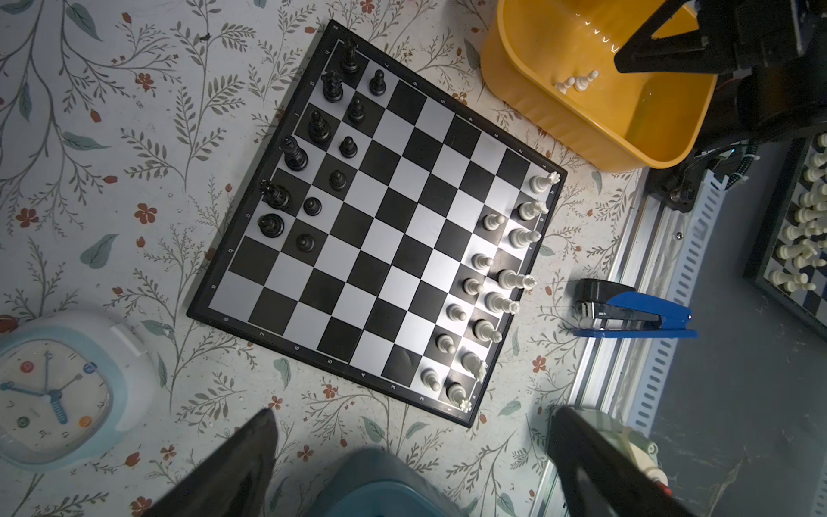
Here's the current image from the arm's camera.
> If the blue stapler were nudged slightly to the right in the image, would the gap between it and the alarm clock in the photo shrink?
no
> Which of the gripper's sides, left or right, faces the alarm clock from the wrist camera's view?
left
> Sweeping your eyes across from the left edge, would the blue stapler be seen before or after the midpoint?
after
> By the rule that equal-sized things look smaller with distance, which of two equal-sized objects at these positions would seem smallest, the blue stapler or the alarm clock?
the blue stapler
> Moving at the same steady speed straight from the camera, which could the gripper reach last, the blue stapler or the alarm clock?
the blue stapler
